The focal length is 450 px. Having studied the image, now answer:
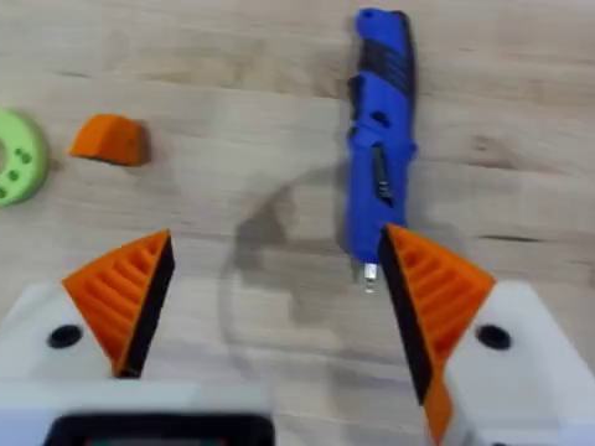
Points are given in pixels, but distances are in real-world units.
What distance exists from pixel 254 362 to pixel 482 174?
26.0 cm

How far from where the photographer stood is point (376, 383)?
0.410m

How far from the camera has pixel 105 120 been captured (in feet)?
1.116

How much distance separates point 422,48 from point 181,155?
230mm

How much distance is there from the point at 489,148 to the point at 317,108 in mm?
151

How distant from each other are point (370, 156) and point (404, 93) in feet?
0.188

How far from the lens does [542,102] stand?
1.313ft

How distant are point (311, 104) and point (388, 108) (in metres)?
0.072

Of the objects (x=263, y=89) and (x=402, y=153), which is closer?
(x=402, y=153)

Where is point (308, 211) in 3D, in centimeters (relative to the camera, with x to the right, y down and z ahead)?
(0.9, -1.1, 40.3)

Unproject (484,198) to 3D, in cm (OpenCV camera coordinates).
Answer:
(16.0, -2.1, 40.3)

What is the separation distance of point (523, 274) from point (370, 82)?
212 millimetres

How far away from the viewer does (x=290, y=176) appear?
0.401 m

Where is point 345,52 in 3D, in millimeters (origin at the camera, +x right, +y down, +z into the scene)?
(41, -149, 397)

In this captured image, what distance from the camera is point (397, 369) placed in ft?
1.343

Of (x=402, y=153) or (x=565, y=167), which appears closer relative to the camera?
(x=402, y=153)

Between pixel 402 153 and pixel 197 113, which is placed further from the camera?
pixel 197 113

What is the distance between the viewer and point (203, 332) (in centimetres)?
40.7

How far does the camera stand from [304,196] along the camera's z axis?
40.2 centimetres

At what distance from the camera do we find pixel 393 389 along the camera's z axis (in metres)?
0.410

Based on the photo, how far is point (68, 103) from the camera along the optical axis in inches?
15.65
